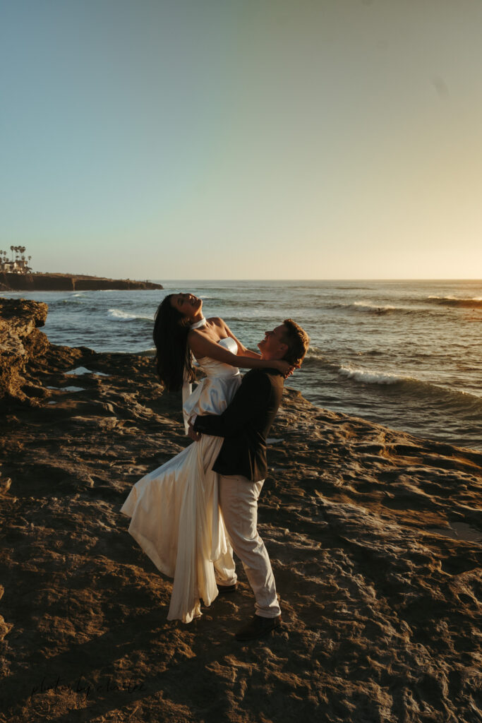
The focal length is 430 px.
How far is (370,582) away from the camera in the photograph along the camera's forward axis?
308 centimetres

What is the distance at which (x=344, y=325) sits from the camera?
2661cm

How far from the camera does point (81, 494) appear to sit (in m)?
4.10

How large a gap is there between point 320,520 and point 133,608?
5.96 ft

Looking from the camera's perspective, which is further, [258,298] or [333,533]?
[258,298]

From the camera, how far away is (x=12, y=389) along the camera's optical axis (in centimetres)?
644

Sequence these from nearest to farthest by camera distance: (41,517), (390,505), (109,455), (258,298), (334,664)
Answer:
(334,664) → (41,517) → (390,505) → (109,455) → (258,298)

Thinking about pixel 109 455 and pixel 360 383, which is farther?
pixel 360 383

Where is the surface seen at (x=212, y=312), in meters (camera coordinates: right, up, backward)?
(-2.40, 4.17, -36.81)

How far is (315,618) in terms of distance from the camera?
2734mm

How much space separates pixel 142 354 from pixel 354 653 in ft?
39.9

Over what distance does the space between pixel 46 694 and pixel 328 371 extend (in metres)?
11.3

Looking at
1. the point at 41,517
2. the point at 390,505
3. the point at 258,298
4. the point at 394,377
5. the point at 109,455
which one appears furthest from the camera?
the point at 258,298

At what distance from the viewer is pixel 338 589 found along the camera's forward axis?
2994 mm

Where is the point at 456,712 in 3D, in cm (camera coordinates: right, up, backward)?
(104, -169, -209)

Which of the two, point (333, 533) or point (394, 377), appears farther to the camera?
point (394, 377)

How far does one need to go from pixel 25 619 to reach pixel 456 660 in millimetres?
2490

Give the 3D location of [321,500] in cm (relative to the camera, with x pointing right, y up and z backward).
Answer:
(80, -138, -430)

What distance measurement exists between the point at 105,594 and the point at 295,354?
2011 millimetres

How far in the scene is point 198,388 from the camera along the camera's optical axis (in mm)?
2781

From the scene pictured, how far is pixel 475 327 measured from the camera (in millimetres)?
25109

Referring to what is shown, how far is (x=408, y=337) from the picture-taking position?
2111 cm

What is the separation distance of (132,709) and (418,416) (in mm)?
7741
